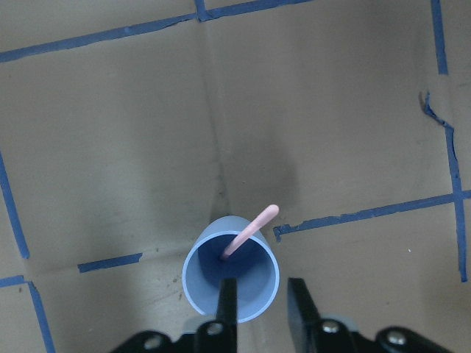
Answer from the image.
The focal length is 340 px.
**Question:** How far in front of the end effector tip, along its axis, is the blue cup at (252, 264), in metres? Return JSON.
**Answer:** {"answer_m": 0.199}

